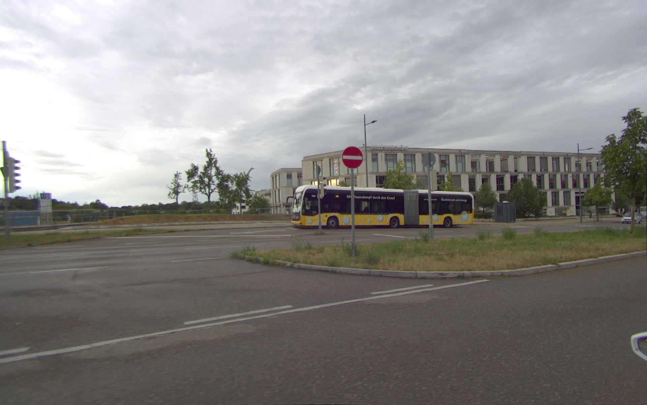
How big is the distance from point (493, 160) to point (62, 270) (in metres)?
78.8

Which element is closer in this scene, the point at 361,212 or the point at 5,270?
the point at 5,270

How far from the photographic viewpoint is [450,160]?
6819 cm

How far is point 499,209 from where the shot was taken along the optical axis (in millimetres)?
46399

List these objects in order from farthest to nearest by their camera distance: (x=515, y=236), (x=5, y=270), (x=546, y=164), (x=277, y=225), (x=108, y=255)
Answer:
(x=546, y=164)
(x=277, y=225)
(x=515, y=236)
(x=108, y=255)
(x=5, y=270)

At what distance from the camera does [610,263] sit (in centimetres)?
899

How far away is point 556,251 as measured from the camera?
9.89 meters

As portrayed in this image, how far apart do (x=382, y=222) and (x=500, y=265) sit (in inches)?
815

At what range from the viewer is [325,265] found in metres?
7.98

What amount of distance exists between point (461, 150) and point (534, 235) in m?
57.9

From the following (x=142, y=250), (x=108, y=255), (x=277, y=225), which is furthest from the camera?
(x=277, y=225)

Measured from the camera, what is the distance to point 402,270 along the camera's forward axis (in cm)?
730

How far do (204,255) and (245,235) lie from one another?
27.8 feet

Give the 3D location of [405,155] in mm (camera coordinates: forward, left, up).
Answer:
(65326, -15581, 9270)

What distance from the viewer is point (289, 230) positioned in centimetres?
2221

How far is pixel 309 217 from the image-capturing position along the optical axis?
84.7 feet

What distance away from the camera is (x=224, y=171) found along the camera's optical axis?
1410 inches

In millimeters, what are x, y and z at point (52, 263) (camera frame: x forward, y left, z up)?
(9049, 7462, -1534)

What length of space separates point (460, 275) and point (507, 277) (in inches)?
41.6

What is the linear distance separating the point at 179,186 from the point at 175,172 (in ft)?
5.95

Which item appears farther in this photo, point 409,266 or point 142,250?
point 142,250

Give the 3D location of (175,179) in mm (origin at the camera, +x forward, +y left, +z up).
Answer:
(41646, 18915, 3048)

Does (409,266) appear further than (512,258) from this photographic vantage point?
No
